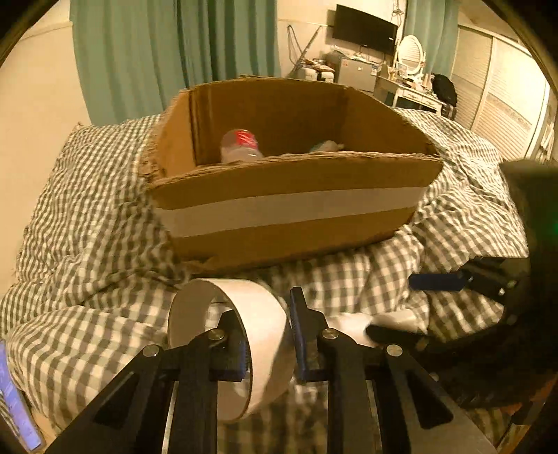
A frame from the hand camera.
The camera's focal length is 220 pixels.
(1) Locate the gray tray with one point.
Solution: I don't see a gray tray.
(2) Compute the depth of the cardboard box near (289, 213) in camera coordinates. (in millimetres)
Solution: It's 166 millimeters away.
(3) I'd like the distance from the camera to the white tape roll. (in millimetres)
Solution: I'd say 91 millimeters.
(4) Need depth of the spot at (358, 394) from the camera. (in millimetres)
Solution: It's roughly 49 millimeters from the lens.
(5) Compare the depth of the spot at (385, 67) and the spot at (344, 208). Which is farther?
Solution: The spot at (385, 67) is deeper.
